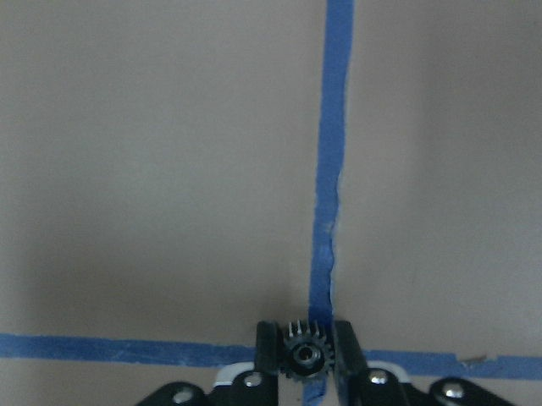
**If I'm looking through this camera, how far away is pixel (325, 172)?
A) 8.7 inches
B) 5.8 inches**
B)

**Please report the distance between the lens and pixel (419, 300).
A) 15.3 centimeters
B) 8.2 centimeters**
A)

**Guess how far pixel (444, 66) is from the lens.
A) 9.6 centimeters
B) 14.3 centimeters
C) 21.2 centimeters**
B)

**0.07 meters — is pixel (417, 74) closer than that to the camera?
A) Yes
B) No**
B)

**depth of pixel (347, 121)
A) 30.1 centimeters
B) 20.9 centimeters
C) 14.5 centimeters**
C)

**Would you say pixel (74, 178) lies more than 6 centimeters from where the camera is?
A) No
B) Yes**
B)

